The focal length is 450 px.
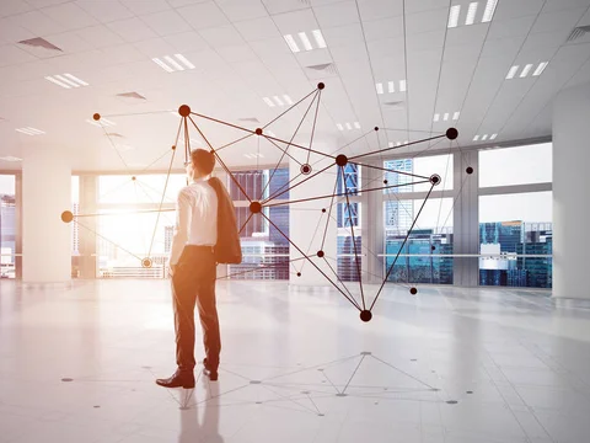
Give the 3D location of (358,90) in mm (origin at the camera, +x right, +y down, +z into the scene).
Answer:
(991, -2070, 7176)

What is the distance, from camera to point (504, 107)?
831 centimetres

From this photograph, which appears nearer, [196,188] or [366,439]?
[366,439]

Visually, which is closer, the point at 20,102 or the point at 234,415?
the point at 234,415

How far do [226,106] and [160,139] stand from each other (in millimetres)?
3006

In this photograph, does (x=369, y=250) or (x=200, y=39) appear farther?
(x=369, y=250)

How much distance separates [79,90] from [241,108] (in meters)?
2.64

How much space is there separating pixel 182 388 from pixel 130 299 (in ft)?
19.3

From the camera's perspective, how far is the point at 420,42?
18.2 feet

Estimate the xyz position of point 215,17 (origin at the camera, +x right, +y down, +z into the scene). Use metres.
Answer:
(-0.85, -2.18, 4.77)

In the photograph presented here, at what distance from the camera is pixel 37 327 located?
17.1 ft

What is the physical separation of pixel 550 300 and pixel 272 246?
6.84m

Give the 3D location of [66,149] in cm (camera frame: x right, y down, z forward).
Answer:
(-553, -175, 1055)

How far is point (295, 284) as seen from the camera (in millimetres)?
10203

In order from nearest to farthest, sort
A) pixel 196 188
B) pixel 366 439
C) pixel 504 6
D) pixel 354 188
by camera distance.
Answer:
pixel 366 439, pixel 196 188, pixel 504 6, pixel 354 188

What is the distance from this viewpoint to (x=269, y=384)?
9.92 feet

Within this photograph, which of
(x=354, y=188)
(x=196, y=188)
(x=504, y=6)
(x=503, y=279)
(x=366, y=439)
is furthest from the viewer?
(x=354, y=188)

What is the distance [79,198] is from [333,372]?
1318cm

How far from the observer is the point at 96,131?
914 centimetres

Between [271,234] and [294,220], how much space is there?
122 inches

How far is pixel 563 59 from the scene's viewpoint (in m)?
6.33

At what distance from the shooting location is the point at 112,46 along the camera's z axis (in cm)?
533

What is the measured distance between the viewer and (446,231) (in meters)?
11.6
